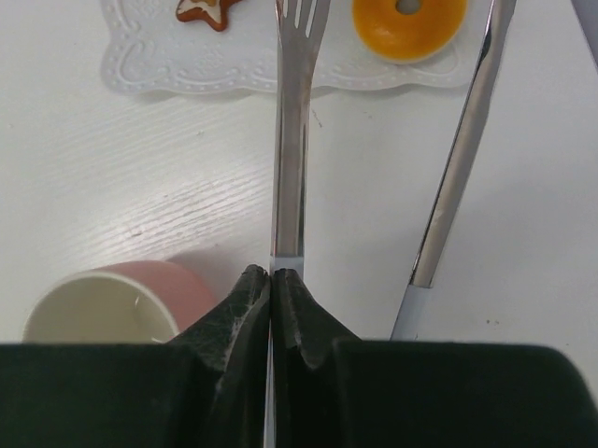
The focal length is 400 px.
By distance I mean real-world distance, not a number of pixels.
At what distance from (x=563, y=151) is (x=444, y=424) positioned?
30.0cm

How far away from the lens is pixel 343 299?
0.28 metres

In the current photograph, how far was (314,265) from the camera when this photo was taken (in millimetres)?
281

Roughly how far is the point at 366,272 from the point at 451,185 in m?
0.08

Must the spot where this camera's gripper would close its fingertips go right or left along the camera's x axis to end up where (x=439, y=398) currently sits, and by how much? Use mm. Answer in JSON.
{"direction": "right", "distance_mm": 21}

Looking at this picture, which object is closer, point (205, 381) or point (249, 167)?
point (205, 381)

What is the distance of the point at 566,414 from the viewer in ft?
0.10

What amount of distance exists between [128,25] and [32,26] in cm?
7.8

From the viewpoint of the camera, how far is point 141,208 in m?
0.28

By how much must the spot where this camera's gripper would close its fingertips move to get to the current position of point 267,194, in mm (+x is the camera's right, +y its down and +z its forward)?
(-12, -38, 132)

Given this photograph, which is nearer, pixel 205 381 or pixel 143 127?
pixel 205 381

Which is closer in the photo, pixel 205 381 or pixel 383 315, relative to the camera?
pixel 205 381

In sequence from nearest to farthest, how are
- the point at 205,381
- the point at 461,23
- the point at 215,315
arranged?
the point at 205,381 → the point at 215,315 → the point at 461,23

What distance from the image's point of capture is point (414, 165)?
0.909 feet

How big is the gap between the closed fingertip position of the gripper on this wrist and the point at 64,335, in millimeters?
129

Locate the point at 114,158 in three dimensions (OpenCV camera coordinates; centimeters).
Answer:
(-13.3, -4.8, 28.4)

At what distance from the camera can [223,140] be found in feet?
0.92

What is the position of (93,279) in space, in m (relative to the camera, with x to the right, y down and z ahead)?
(-0.097, 0.026, 0.185)

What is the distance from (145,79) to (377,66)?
0.15 meters

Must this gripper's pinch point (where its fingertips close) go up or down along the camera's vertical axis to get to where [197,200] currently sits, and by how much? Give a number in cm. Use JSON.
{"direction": "up", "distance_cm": 3.5}

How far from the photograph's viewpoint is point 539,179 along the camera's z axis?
274 millimetres

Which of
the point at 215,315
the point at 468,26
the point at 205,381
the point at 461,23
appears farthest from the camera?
the point at 468,26

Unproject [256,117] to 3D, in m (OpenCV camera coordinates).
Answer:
(-0.030, -0.075, 0.280)

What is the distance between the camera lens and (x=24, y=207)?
0.29 metres

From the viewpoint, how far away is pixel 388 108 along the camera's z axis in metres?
0.28

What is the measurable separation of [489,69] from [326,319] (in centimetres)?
25.1

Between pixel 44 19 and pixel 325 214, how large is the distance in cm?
24.9
